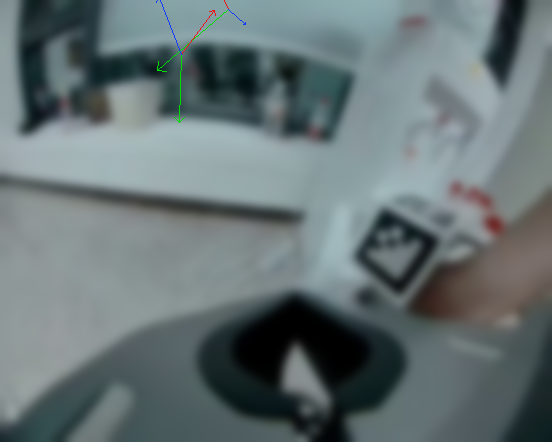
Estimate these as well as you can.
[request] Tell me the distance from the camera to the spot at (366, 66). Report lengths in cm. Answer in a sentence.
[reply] I'd say 31.0 cm.
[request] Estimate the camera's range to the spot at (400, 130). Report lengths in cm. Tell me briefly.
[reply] Around 24.8 cm.
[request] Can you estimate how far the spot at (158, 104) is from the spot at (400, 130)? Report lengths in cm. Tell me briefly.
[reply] roughly 97.2 cm
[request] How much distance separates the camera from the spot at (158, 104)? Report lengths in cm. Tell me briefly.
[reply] Approximately 63.9 cm.
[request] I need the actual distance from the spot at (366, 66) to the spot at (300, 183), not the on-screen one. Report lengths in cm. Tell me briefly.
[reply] Looks like 49.0 cm.
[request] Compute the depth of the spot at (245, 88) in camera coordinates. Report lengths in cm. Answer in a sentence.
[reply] I'd estimate 80.0 cm.
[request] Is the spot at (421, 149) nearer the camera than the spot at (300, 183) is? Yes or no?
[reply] yes
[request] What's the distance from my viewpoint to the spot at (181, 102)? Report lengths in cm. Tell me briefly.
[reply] About 82.1 cm from the camera.
